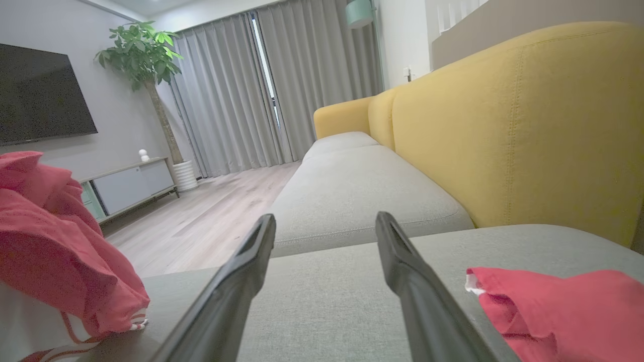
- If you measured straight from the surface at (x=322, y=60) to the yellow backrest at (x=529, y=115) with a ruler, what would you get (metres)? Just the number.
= 3.28
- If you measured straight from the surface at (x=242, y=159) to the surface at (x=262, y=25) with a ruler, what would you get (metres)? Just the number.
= 1.78
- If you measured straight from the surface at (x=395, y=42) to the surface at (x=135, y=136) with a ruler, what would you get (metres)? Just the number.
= 2.93
